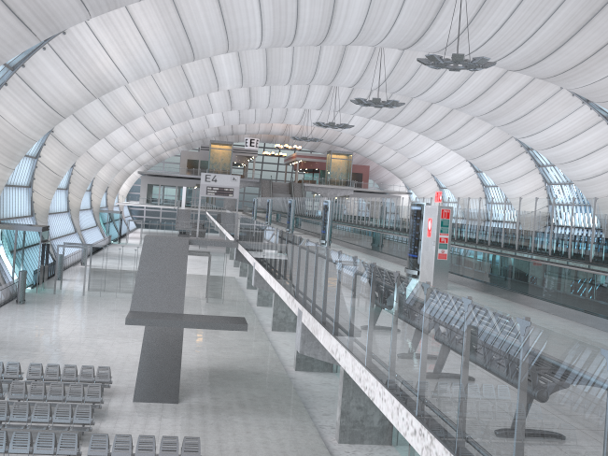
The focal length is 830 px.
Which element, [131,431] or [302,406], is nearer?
[131,431]

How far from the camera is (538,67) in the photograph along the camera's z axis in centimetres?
5102

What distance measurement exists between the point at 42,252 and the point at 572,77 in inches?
1358

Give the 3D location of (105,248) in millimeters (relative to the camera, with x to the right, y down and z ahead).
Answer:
(-12347, 1237, 51527)

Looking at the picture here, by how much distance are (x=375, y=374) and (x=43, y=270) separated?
1820 inches

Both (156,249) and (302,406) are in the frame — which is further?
(156,249)

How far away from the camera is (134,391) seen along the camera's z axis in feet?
90.7

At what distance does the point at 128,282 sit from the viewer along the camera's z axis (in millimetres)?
51810

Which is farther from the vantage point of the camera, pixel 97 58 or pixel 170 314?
pixel 97 58

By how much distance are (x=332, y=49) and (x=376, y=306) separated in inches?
2199

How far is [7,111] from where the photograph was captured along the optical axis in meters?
43.8

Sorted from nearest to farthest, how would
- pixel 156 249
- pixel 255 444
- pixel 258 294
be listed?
pixel 255 444
pixel 156 249
pixel 258 294

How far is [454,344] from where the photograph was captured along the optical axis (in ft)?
18.9

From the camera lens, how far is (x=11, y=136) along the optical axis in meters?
45.3

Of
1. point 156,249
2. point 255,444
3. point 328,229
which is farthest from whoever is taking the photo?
point 328,229

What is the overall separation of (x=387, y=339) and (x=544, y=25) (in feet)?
139

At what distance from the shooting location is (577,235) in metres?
17.5

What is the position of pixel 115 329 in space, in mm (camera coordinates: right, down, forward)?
(-9024, 4839, 39830)

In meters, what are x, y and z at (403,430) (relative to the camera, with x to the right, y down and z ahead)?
(0.83, 1.68, 6.94)

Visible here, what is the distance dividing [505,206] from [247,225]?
8.98 metres

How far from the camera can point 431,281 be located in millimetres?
18108

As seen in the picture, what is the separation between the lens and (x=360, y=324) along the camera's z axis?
28.9ft

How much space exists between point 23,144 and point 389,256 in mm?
27730
